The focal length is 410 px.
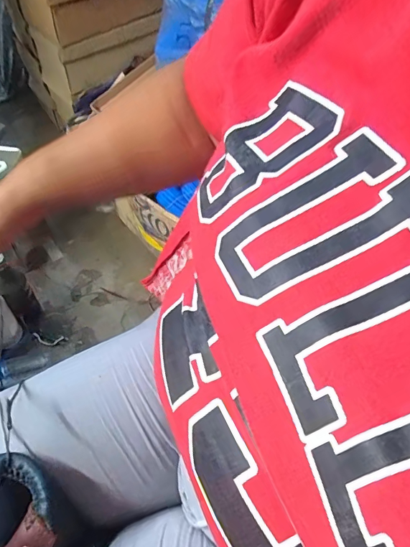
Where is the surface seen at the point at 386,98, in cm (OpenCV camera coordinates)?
(6.7, -6.5, 16.8)

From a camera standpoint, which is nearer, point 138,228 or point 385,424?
point 385,424

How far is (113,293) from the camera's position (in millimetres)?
901

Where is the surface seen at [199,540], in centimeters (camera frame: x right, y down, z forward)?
(-0.4, 19.2, 27.8)

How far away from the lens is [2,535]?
10.91 inches

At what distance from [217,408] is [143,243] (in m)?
0.780

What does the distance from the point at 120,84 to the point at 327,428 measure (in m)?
1.054

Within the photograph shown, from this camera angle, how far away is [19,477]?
27.0 cm

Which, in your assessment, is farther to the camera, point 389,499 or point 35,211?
point 35,211

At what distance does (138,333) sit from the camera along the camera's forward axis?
380mm

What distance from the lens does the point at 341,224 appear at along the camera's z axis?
6.67 inches

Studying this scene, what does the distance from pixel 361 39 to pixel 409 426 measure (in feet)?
0.470

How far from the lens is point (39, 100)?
4.179 ft

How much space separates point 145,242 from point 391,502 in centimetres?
84.7

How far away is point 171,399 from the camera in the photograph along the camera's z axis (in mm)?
248

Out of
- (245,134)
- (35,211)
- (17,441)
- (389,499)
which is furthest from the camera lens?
(35,211)

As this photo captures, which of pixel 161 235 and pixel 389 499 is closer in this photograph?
pixel 389 499

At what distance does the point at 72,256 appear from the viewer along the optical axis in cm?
94.6

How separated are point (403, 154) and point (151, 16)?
40.58 inches

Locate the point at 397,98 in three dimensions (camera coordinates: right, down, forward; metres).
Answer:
(0.070, -0.064, 0.166)

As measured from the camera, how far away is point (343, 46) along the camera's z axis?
17.7cm

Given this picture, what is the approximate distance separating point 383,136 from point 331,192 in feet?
0.087

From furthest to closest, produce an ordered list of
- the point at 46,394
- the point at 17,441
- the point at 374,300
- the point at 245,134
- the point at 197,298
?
the point at 46,394, the point at 17,441, the point at 197,298, the point at 245,134, the point at 374,300
